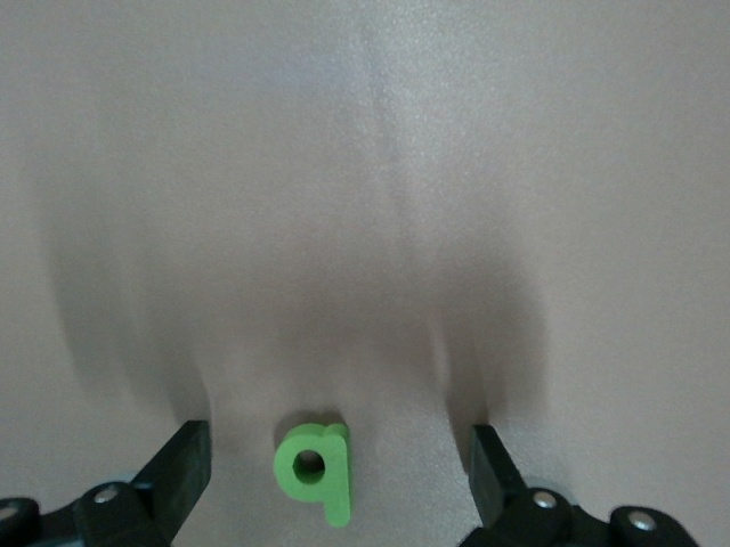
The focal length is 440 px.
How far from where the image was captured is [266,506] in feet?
0.50

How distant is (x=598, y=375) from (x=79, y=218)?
0.18 meters

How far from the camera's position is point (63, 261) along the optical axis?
145 mm

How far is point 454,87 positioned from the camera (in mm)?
132

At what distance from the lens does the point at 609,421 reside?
144 mm

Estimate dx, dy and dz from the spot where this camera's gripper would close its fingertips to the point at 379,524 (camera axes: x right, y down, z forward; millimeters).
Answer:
(14, 23, -12)

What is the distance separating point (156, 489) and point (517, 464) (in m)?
0.11

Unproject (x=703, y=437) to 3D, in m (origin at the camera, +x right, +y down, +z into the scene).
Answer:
(0.109, 0.052, 0.143)

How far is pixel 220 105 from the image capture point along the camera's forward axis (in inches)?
5.36

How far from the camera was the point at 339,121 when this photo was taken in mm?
135

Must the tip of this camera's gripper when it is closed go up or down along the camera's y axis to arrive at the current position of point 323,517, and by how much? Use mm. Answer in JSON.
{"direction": "down", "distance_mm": 21}

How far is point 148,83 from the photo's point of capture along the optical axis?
136mm

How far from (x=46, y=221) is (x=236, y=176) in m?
0.07

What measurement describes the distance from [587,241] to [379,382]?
0.08m

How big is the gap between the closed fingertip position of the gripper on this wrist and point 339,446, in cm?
2.4

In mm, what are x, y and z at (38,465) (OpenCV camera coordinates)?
(-117, 66, 155)

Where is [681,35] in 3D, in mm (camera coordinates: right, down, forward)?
(91, -71, 128)

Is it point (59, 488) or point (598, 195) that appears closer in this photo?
point (598, 195)

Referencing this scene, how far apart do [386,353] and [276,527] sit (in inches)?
2.92

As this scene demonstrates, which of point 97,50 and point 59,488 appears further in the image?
point 59,488

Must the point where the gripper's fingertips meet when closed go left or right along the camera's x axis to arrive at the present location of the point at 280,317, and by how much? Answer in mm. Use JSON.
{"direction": "left", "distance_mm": 19}

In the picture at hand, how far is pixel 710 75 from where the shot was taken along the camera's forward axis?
12.9 centimetres

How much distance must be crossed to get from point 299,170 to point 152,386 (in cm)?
8.8

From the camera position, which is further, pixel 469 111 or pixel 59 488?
pixel 59 488

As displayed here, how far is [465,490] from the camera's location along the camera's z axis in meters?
0.15
